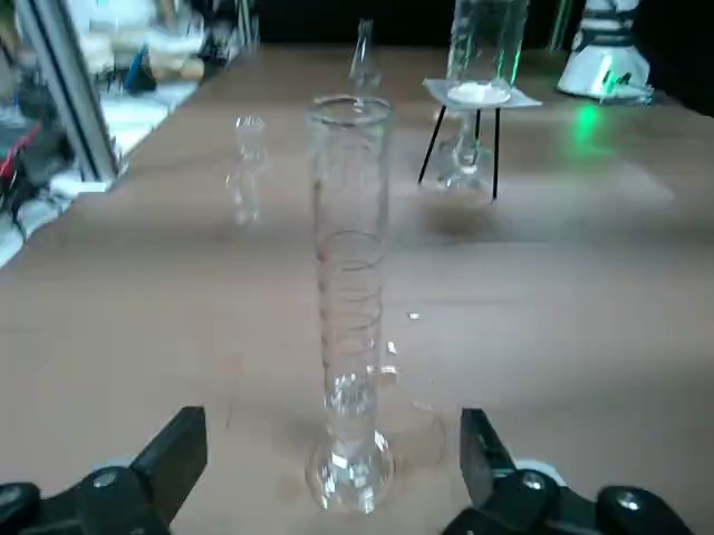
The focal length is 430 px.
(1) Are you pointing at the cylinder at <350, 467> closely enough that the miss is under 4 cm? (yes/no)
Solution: No
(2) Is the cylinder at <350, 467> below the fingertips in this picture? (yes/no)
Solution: Yes
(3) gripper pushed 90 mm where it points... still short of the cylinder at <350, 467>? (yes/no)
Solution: Yes
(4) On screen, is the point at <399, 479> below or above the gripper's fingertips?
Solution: Below
